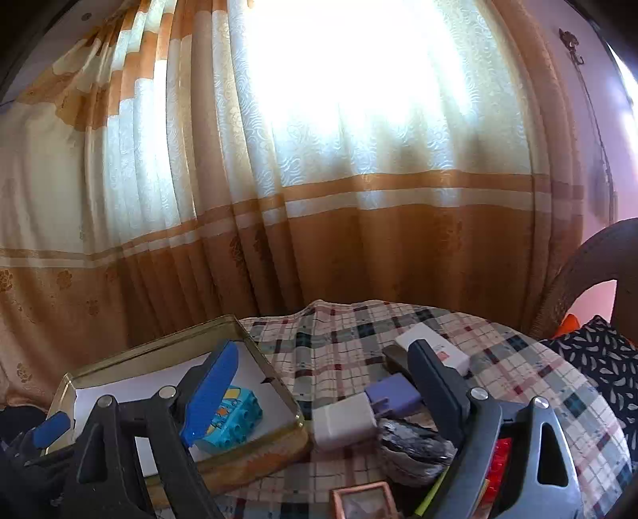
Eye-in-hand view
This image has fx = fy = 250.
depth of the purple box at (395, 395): 18 cm
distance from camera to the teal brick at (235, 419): 16 cm
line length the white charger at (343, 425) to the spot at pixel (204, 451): 12 cm
